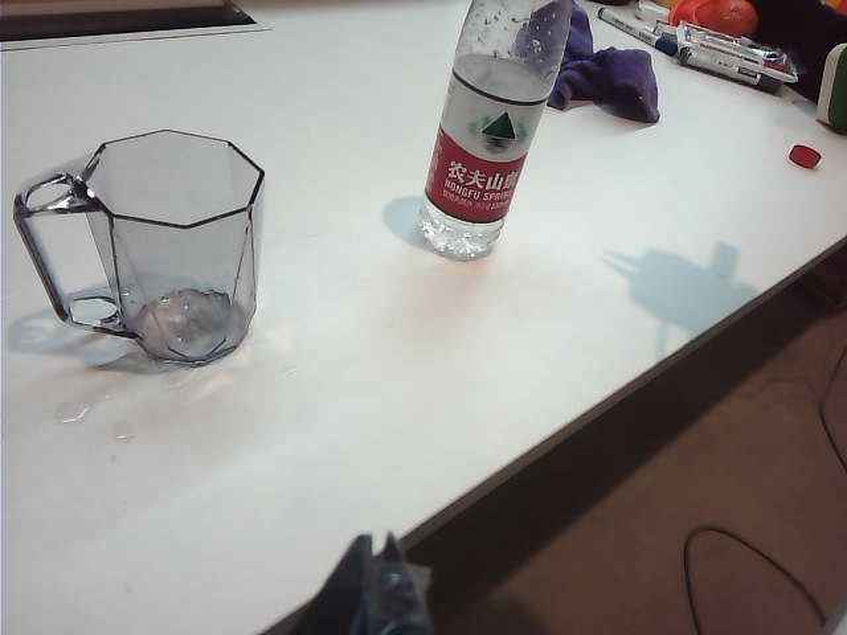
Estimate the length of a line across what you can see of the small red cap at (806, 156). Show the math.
Real size ≈ 3.6 cm
Endpoints: (789, 150), (819, 162)
Size in the image = √((819 - 789)² + (162 - 150)²) = 32 px
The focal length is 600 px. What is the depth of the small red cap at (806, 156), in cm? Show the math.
Depth = focal length · real size / size in the image = 600 · 3.6 / 32 = 67.5 cm
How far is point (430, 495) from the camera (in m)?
0.308
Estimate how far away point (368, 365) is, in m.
0.360
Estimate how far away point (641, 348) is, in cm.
41.9
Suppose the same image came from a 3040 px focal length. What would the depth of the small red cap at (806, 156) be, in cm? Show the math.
Depth = focal length · real size / size in the image = 3040 · 3.6 / 32 = 342.0 cm
